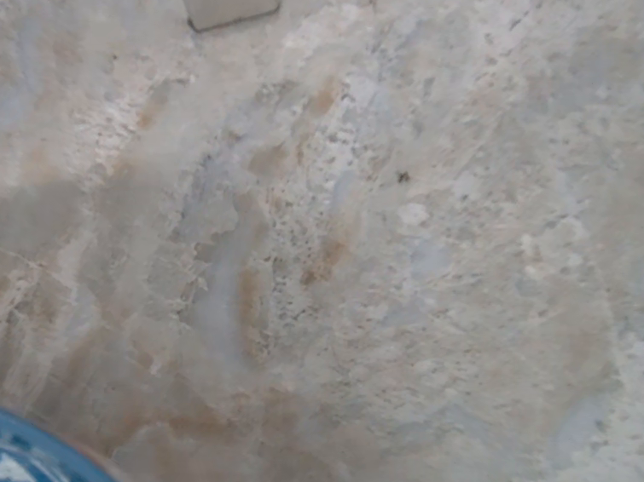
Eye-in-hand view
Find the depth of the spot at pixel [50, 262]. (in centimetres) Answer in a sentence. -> The spot at pixel [50, 262] appears at a camera distance of 13.0 centimetres.
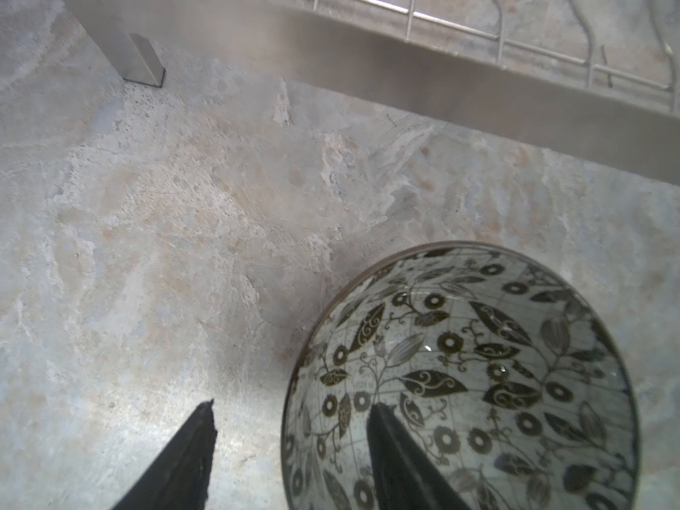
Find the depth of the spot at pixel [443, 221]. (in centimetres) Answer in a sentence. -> The spot at pixel [443, 221] appears at a camera distance of 16.5 centimetres.
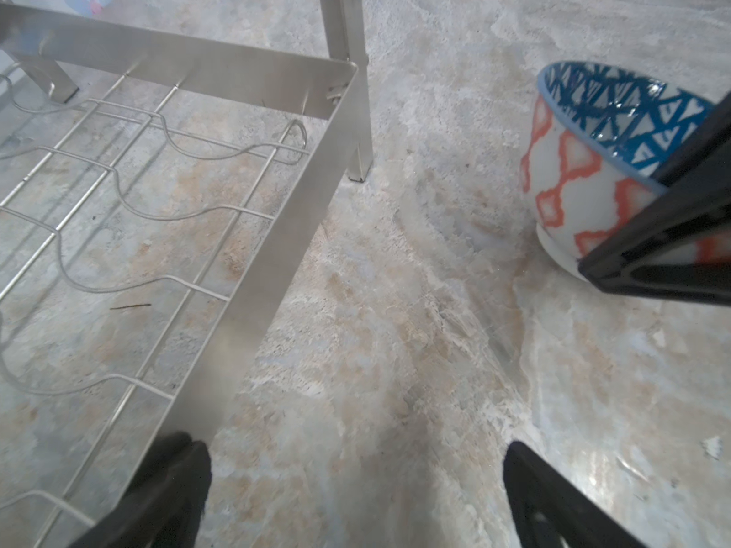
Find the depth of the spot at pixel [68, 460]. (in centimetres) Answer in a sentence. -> The spot at pixel [68, 460] appears at a camera distance of 14.0 centimetres.
